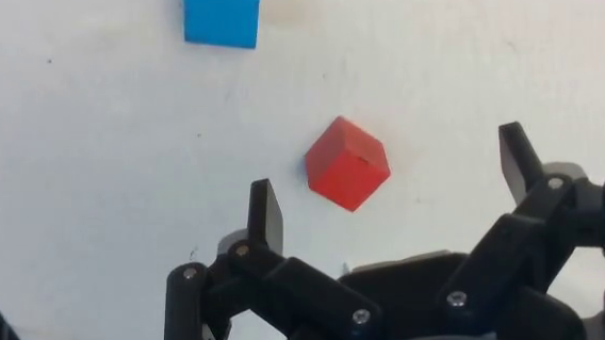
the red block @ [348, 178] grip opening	68 millimetres.
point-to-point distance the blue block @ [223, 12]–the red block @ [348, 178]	169 millimetres.
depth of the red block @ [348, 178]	536 millimetres.
